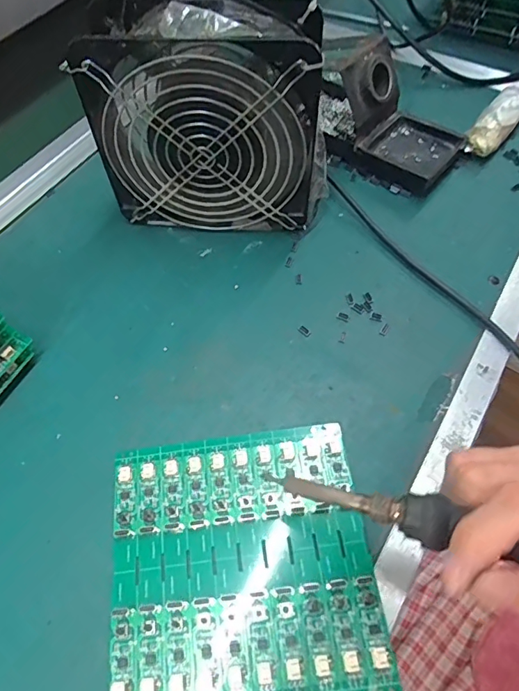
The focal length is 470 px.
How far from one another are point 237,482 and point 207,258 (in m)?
0.174

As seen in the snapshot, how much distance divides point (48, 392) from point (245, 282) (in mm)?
160

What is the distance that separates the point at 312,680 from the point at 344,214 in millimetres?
311

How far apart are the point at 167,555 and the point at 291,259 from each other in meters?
0.222

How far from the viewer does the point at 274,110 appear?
0.285 meters

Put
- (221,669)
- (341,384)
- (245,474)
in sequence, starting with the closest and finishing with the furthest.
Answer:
(221,669), (245,474), (341,384)

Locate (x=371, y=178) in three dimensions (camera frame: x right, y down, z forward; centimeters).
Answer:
(9.6, -14.5, 40.8)

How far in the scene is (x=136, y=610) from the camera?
0.250 meters

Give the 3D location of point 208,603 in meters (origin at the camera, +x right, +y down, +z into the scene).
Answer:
(-0.027, 0.133, 0.250)

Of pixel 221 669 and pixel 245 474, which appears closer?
pixel 221 669

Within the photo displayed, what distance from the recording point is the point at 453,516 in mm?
207

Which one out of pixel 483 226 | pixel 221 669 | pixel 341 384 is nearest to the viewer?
pixel 221 669

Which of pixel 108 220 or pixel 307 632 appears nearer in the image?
pixel 307 632

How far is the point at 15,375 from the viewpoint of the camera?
0.312 m

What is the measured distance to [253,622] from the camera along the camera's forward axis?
0.810 feet

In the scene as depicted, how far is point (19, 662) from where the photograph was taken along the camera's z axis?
0.242 metres

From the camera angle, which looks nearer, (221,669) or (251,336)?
(221,669)

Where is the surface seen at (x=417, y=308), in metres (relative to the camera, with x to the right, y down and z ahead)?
(0.112, -0.027, 0.342)

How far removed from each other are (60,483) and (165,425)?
0.237 ft

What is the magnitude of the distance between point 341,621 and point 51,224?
35.1 cm

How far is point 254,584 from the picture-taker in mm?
255

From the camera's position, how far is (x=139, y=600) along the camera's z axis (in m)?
0.253

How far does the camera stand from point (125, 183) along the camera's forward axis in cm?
34.5
